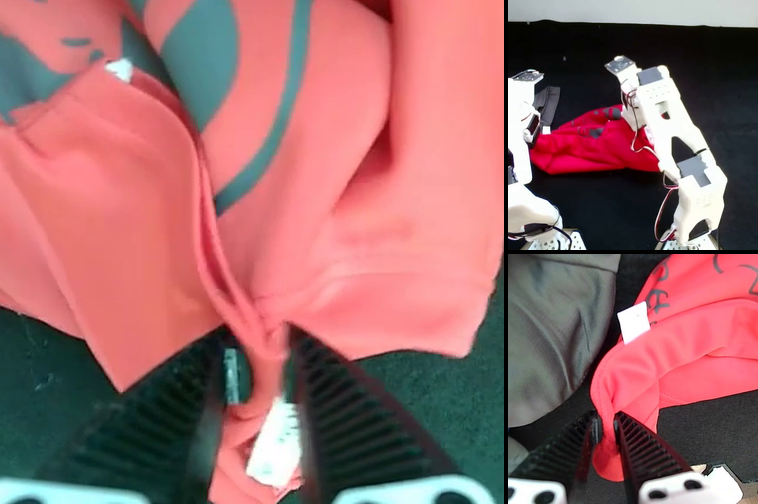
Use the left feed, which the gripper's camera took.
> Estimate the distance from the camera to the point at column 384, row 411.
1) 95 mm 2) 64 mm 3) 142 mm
1)
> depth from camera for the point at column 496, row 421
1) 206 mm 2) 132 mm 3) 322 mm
1)
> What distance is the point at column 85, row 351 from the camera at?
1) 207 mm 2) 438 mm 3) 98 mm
1)
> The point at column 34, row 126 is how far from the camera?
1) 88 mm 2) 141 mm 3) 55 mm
2)
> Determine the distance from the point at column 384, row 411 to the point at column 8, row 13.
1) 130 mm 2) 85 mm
1)
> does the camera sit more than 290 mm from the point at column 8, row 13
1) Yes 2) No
2)
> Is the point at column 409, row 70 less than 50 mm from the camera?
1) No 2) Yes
1)
